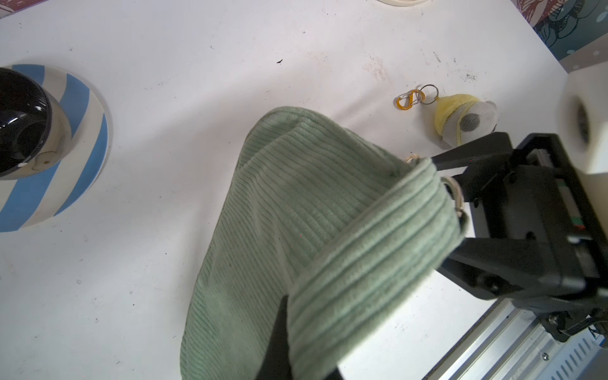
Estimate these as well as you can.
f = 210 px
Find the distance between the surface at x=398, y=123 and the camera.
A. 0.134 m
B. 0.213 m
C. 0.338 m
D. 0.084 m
C

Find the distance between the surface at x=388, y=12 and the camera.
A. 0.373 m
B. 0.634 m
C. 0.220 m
A

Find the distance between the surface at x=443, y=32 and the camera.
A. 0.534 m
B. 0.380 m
B

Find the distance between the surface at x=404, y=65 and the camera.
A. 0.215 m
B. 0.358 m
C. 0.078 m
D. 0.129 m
B

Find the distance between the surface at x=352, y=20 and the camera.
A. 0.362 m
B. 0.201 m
A

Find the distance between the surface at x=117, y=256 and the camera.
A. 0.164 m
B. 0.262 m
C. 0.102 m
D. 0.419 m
B

